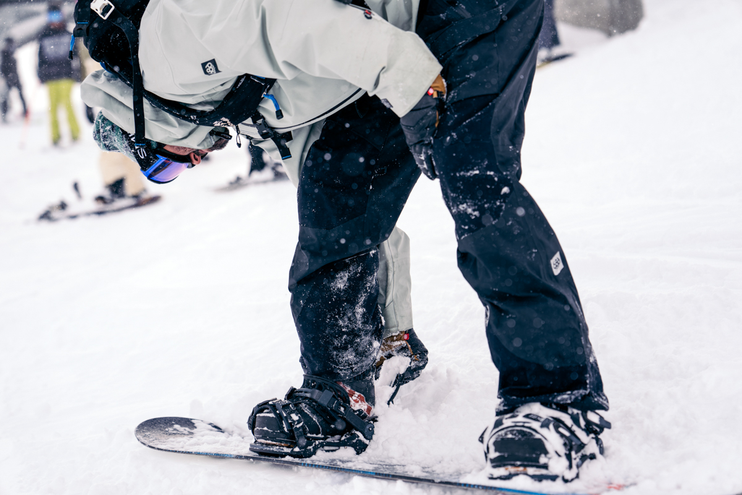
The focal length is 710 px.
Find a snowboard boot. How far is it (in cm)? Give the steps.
Location: (543, 442)
Endpoints: (485, 450), (609, 426)
Span in the image = sqrt((609 - 485)^2 + (450 - 426)^2) = 126 px
Physical span ≈ 26.4 cm
Depth = focal length * physical span / span in the image = 710 * 26.4 / 126 = 148.8 cm
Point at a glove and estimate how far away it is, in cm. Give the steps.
Location: (424, 126)
Endpoints: (422, 172), (438, 74)
Span in the image = sqrt((438 - 422)^2 + (172 - 74)^2) = 99 px
Physical span ≈ 21.2 cm
Depth = focal length * physical span / span in the image = 710 * 21.2 / 99 = 152.0 cm
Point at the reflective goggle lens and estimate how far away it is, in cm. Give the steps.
Location: (164, 170)
Endpoints: (144, 174), (190, 164)
Span in the image = sqrt((190 - 144)^2 + (174 - 164)^2) = 47 px
Physical span ≈ 12.6 cm
Depth = focal length * physical span / span in the image = 710 * 12.6 / 47 = 190.3 cm
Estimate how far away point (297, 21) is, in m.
1.456
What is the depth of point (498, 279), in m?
1.490
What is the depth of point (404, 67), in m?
1.446
